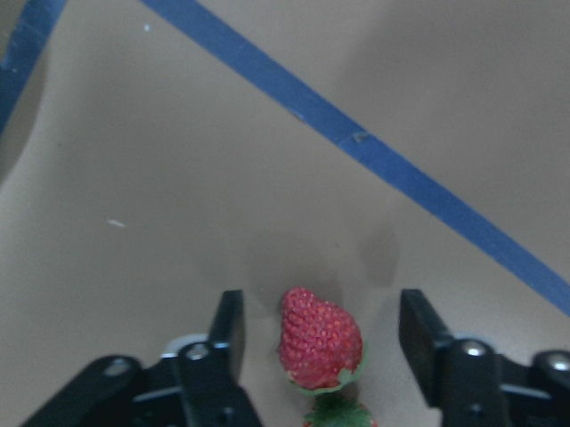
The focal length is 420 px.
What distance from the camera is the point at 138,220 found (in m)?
0.149

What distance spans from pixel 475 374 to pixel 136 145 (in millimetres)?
120

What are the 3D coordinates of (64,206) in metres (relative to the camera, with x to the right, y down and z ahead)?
(-0.080, -0.002, 0.147)

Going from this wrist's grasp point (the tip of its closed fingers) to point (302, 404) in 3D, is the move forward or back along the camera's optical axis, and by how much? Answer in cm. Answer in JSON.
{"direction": "forward", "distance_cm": 2.1}

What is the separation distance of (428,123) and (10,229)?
0.151 meters

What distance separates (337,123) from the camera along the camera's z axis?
13.6cm

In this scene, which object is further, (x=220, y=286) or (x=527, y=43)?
(x=220, y=286)

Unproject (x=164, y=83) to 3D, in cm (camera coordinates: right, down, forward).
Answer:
(-4.0, -4.1, 13.2)

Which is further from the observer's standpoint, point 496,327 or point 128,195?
point 496,327

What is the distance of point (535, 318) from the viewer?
0.540 ft

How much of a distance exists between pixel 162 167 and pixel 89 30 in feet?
0.152

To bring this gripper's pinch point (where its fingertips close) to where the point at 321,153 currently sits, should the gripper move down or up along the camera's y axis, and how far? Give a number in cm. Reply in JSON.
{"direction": "up", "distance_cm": 5.8}

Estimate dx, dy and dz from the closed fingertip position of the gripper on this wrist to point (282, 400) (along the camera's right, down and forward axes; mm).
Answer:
(-15, 43, 21)

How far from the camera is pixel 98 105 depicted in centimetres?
13.4

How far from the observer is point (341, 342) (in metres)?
0.140

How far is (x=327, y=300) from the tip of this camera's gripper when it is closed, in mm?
5

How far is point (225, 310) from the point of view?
0.448ft

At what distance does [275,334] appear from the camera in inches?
6.58

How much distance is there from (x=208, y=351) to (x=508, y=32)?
5.06 inches

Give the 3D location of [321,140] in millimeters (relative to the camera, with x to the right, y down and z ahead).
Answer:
(10, -24, 139)

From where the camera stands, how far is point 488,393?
8.4 centimetres

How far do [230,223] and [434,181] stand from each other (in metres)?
0.073

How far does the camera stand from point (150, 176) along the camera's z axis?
5.62 inches

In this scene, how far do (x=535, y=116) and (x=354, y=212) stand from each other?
66mm

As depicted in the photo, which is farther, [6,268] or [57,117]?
[6,268]
